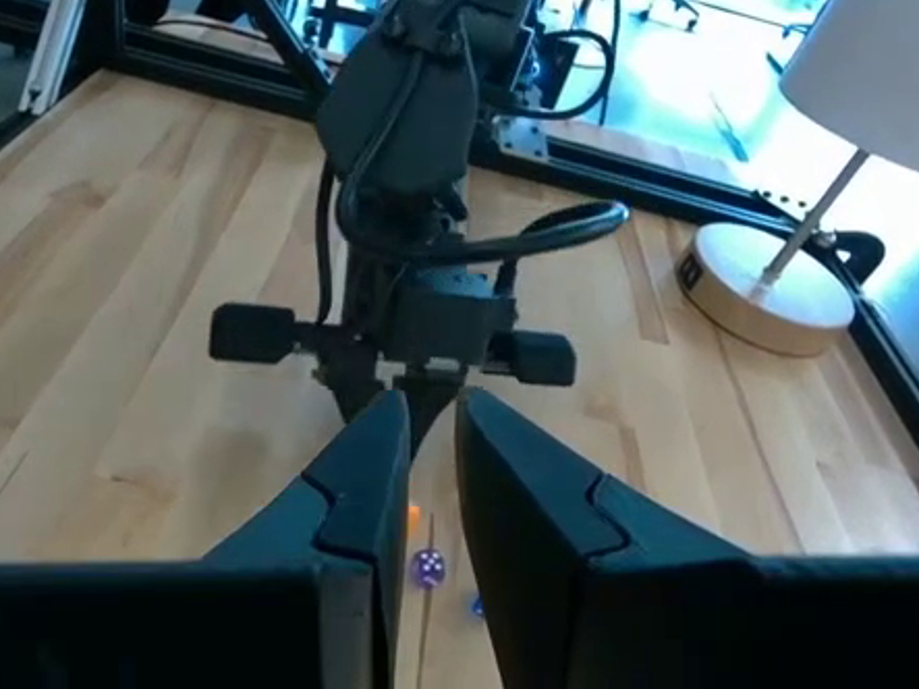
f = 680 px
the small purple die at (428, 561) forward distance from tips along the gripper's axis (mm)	174
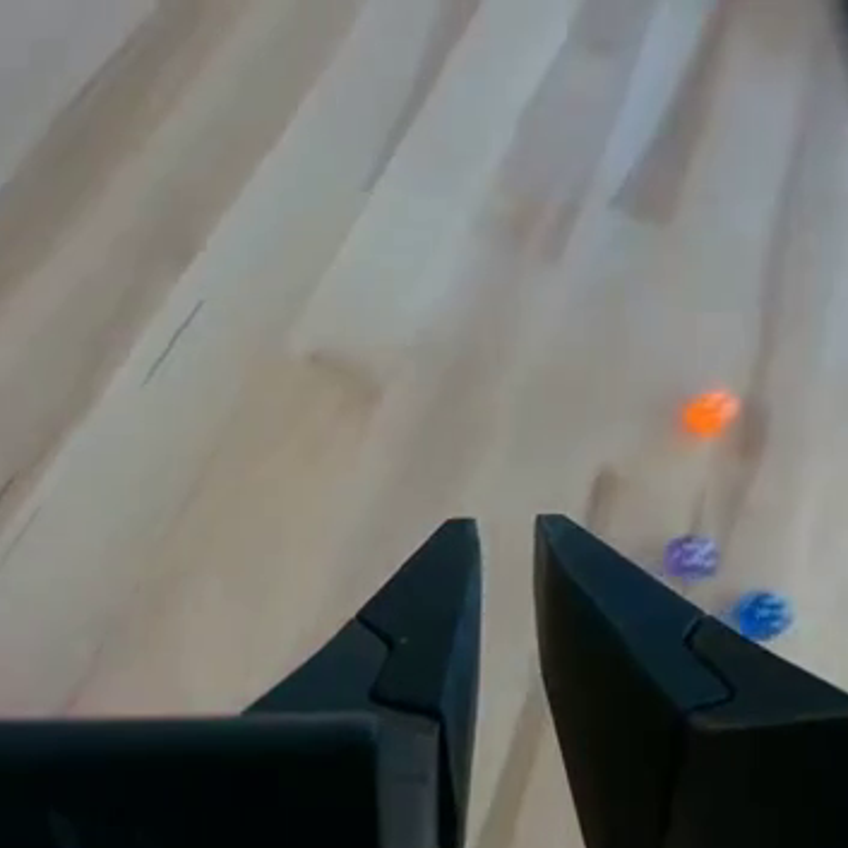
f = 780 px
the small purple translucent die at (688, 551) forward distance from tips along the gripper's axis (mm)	167
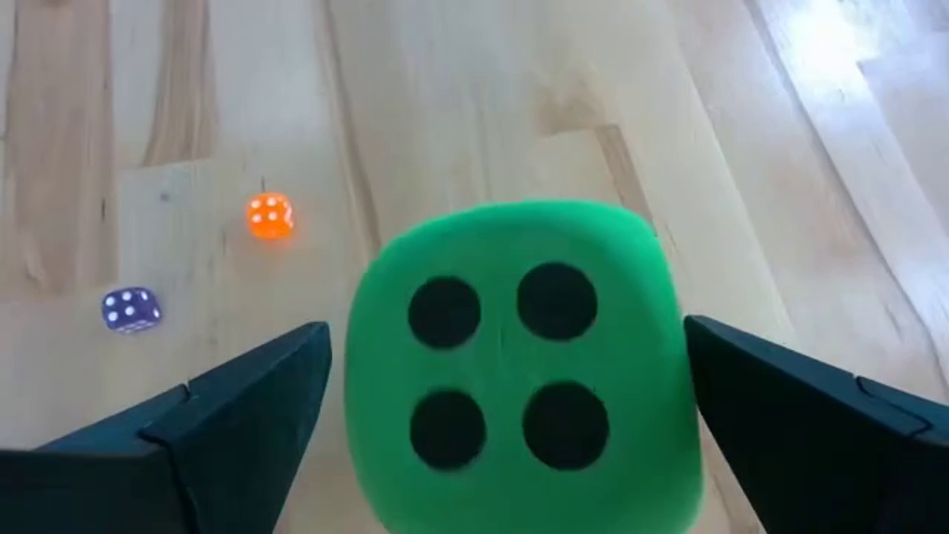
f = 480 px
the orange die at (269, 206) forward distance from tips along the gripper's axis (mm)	86
